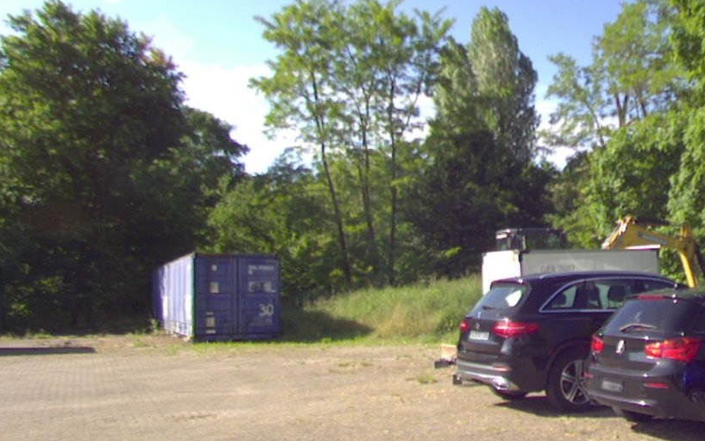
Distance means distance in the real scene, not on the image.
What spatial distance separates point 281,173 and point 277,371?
2279 centimetres

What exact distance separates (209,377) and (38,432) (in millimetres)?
6688

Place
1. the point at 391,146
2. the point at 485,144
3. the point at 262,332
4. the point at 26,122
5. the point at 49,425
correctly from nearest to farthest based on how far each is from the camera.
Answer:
the point at 49,425, the point at 262,332, the point at 26,122, the point at 485,144, the point at 391,146

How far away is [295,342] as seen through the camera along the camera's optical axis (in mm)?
26280

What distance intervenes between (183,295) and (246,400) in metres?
14.9

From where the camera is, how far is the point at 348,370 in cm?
1690

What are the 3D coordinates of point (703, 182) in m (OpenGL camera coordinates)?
(10.52, 1.17, -24.48)

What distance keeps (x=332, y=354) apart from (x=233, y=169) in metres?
48.6

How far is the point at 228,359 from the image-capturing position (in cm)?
2195

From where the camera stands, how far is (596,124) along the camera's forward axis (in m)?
38.5

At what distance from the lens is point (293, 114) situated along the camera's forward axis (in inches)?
1779

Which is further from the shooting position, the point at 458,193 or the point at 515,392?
the point at 458,193

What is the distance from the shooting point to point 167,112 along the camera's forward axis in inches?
1600

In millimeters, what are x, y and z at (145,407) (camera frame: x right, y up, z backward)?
(-2982, -2683, -13218)

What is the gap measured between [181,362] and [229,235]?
32.4m

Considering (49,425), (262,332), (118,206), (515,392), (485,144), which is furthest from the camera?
(485,144)

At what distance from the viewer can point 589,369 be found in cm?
802

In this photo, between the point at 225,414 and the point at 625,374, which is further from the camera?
the point at 225,414

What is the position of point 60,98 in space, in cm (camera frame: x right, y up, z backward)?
(-1254, 510, -4126)

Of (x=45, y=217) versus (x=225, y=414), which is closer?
(x=225, y=414)

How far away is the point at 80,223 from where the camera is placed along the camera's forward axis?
41.0m

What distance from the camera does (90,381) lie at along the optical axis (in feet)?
55.5

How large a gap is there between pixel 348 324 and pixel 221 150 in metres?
41.9
